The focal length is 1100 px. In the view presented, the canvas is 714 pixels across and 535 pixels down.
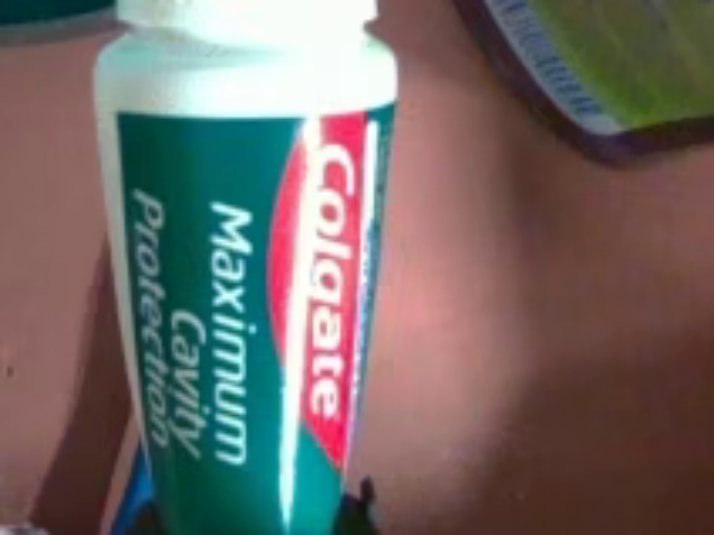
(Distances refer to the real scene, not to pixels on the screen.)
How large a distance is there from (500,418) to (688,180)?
2.35 inches

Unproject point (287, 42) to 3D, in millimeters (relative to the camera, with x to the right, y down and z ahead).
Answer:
(-4, -14, 69)

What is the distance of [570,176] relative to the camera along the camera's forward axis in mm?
214

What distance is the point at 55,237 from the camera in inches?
7.56

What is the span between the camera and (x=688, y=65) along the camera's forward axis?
0.491 ft

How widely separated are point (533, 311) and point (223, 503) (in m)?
0.144

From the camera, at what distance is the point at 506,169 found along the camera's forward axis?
0.691ft

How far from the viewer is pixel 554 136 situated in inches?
8.38

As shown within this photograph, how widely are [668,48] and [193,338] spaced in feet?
0.328

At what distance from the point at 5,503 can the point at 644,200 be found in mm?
133

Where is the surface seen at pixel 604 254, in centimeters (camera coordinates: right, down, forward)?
(4.7, -0.3, 21.6)

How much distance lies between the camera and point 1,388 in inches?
7.56

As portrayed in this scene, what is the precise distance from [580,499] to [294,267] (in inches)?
6.31

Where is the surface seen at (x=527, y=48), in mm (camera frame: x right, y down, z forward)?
(29, -38, 189)

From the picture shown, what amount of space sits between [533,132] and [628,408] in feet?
0.186

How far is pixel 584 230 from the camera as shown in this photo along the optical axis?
215 millimetres

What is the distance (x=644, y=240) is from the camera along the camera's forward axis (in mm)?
218

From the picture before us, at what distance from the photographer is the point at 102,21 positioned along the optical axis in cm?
18.1
